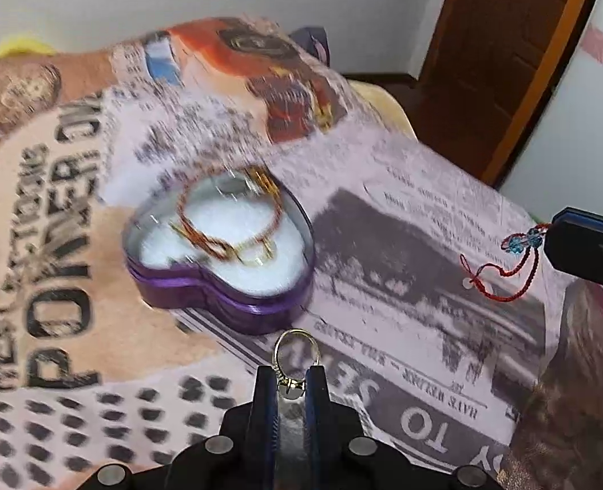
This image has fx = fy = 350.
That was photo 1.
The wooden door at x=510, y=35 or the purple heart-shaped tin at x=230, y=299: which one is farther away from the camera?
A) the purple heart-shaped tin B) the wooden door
B) the wooden door
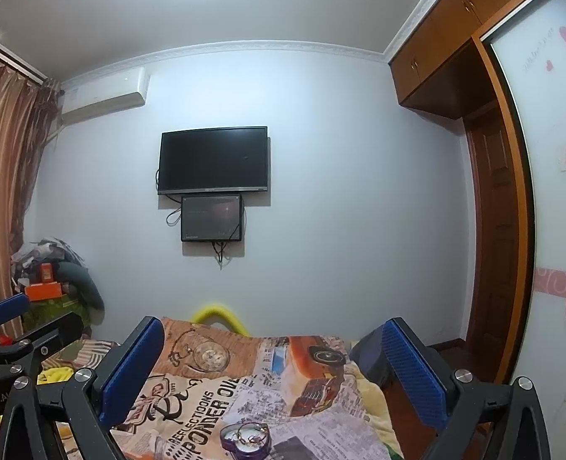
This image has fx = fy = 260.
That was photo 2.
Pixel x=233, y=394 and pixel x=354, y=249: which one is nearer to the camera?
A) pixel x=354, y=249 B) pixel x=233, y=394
B) pixel x=233, y=394
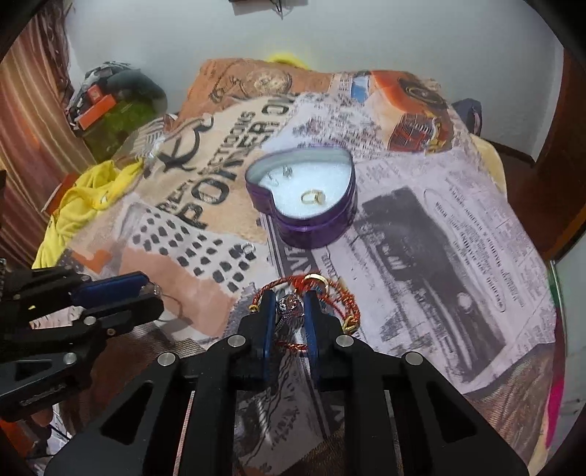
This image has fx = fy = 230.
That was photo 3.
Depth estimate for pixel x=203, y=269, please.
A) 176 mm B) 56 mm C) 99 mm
A) 176 mm
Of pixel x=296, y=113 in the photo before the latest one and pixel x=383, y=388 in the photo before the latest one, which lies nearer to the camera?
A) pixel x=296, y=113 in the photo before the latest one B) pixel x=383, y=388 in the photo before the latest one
B) pixel x=383, y=388 in the photo before the latest one
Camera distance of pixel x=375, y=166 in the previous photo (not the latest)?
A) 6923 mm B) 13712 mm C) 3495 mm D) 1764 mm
D) 1764 mm
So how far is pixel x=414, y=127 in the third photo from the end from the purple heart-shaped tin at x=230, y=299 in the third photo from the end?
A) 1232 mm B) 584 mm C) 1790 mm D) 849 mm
C) 1790 mm
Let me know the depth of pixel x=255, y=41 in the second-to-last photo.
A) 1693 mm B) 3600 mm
A) 1693 mm
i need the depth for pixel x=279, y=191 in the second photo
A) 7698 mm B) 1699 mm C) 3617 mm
B) 1699 mm
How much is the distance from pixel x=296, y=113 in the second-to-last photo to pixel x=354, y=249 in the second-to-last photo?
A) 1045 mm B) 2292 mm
A) 1045 mm
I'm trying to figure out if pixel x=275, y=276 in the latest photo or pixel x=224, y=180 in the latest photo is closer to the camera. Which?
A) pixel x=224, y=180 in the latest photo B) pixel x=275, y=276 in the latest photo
B) pixel x=275, y=276 in the latest photo
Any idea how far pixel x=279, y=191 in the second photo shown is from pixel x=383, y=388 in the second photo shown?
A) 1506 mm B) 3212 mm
A) 1506 mm
